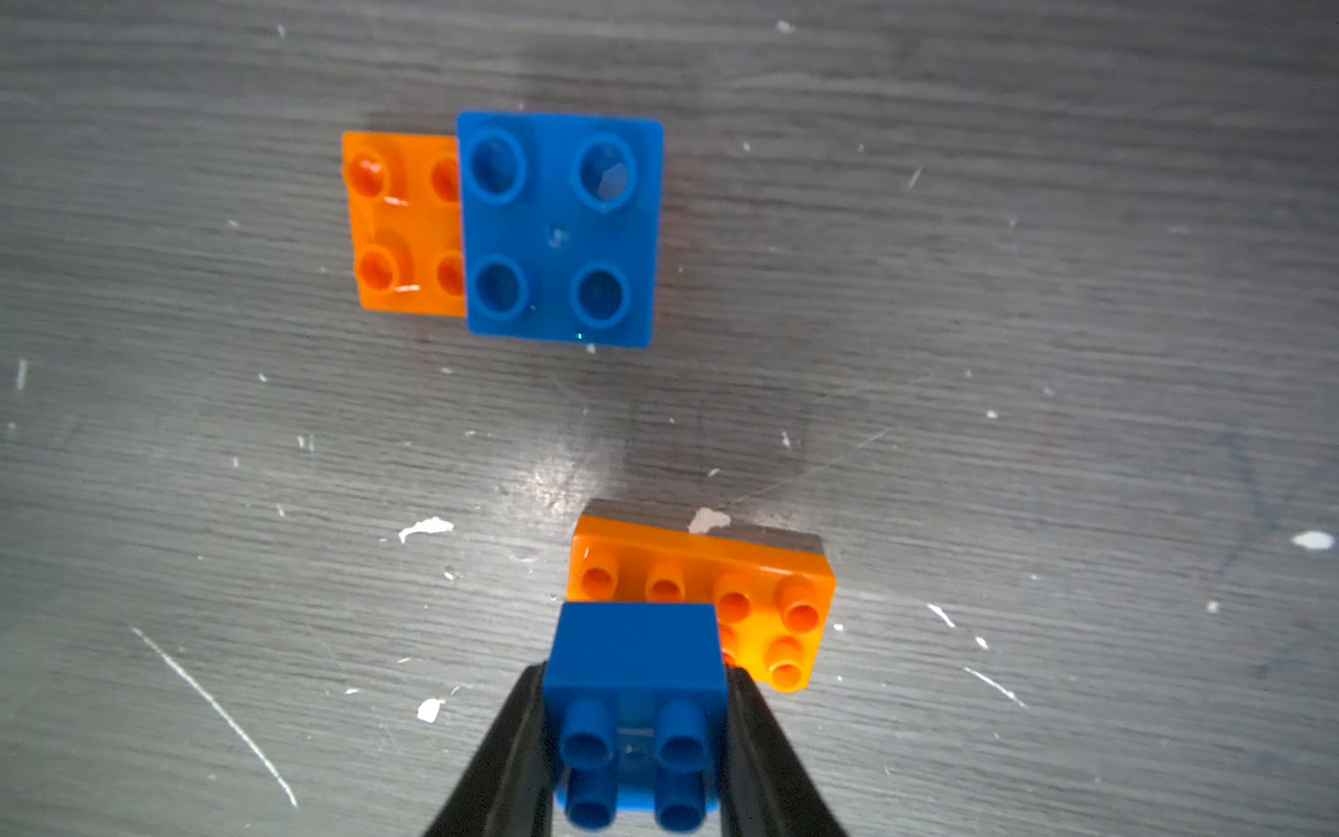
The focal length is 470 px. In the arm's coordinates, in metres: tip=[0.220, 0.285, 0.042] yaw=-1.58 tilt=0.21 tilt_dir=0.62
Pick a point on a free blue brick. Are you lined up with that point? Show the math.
Free blue brick: pixel (560, 178)
Spot straight below the gripper: (656, 688)
Gap right in the image ≈ -0.016 m
Gap up in the image ≈ 0.088 m
Image right, in the arm's axes = (cos(yaw), sin(yaw)) = (cos(-1.58), sin(-1.58)) = (-0.009, -1.000)
Image up, in the arm's axes = (-sin(yaw), cos(yaw)) = (1.000, -0.009)
Move = gap right × image right + gap up × image up = -0.016 × (-0.009, -1.000) + 0.088 × (1.000, -0.009) = (0.088, 0.015) m
New position = tip + move = (0.220, 0.285) + (0.088, 0.015) = (0.308, 0.300) m
Length of the move = √(0.088² + 0.015²) = 0.089 m
Lined up (within 0.02 m)? 0.089 ≥ 0.02, so no
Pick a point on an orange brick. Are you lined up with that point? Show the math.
Orange brick: pixel (769, 588)
Spot straight below the gripper: (656, 688)
Gap right in the image ≈ 0.024 m
Gap up in the image ≈ 0.009 m
Image right, in the arm's axes = (cos(yaw), sin(yaw)) = (cos(-1.58), sin(-1.58)) = (-0.009, -1.000)
Image up, in the arm's axes = (-sin(yaw), cos(yaw)) = (1.000, -0.009)
Move = gap right × image right + gap up × image up = 0.024 × (-0.009, -1.000) + 0.009 × (1.000, -0.009) = (0.009, -0.024) m
New position = tip + move = (0.220, 0.285) + (0.009, -0.024) = (0.229, 0.261) m
Length of the move = √(0.009² + (-0.024)²) = 0.026 m
Lined up (within 0.02 m)? 0.026 ≥ 0.02, so no
